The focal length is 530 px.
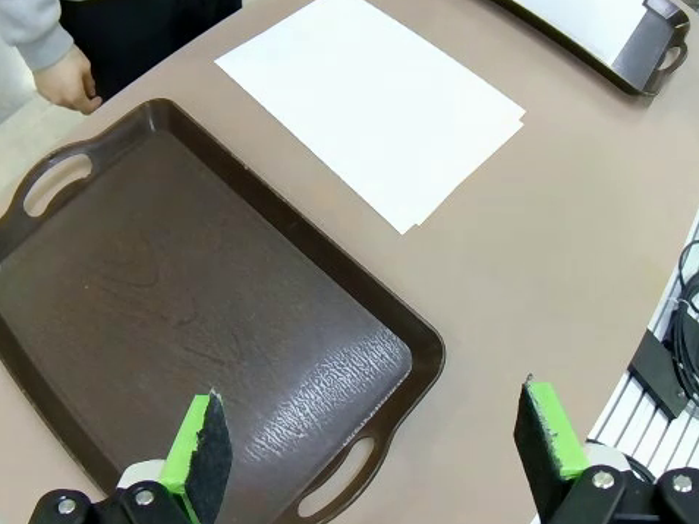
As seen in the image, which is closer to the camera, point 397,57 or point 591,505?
point 591,505

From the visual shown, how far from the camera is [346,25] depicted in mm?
606

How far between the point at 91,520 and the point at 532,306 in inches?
18.17

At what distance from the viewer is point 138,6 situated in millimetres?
653

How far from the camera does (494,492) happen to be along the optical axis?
41.9cm

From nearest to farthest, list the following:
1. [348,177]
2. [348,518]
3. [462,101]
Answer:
[348,518] → [348,177] → [462,101]

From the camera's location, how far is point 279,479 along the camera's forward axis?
0.403m

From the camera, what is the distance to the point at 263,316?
453mm

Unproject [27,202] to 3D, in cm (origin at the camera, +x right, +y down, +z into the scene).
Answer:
(-32.0, -5.5, 45.7)

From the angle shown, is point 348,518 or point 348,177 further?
point 348,177

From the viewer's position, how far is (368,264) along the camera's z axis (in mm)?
488

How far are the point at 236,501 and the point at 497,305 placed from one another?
0.291 metres

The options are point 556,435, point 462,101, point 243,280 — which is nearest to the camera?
point 556,435

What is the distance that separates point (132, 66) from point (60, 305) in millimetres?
473

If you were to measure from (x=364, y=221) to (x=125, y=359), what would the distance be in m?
0.253

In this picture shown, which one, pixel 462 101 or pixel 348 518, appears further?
pixel 462 101

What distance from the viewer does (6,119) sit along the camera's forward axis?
149.7 centimetres

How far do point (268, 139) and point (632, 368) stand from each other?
53.1 centimetres

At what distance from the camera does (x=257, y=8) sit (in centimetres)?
60.5

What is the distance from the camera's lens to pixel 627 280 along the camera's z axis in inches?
20.11

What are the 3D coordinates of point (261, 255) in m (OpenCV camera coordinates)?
(-0.079, -0.006, 0.473)

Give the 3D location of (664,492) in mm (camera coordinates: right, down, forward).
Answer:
(62, 47, 85)

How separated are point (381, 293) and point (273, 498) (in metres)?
0.194
